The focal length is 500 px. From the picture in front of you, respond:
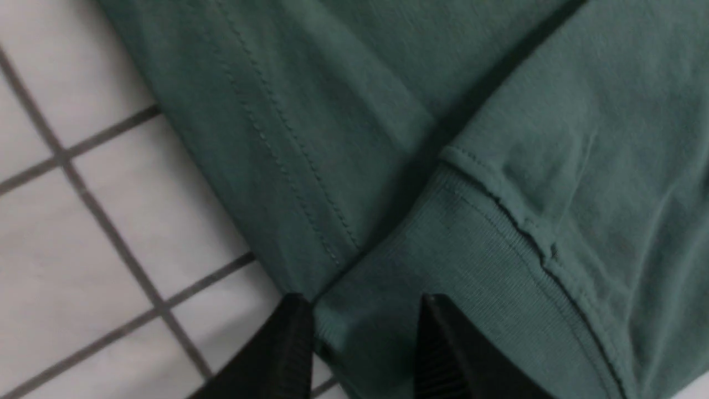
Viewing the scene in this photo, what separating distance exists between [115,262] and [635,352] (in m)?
0.146

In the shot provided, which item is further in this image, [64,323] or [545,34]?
[545,34]

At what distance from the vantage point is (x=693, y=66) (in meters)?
0.145

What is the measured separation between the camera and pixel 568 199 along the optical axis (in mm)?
137

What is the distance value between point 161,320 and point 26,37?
65 millimetres

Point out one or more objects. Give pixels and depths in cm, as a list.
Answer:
- ribbed sleeve cuff [443, 260]: 12.7 cm

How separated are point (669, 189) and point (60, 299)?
163mm

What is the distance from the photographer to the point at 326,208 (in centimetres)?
12.0

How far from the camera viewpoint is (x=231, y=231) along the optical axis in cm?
11.5

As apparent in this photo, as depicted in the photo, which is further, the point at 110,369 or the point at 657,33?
the point at 657,33

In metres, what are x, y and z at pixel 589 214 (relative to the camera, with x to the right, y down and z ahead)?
(0.066, 0.002, 0.142)

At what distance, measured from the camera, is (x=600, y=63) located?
137 mm

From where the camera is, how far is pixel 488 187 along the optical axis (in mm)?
127

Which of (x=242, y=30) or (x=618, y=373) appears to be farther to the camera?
(x=618, y=373)

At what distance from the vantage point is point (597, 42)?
0.447 feet

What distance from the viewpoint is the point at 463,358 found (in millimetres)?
85

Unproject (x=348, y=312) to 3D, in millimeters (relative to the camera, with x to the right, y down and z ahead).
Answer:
(-2, 26, 122)

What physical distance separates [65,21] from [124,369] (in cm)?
7.5
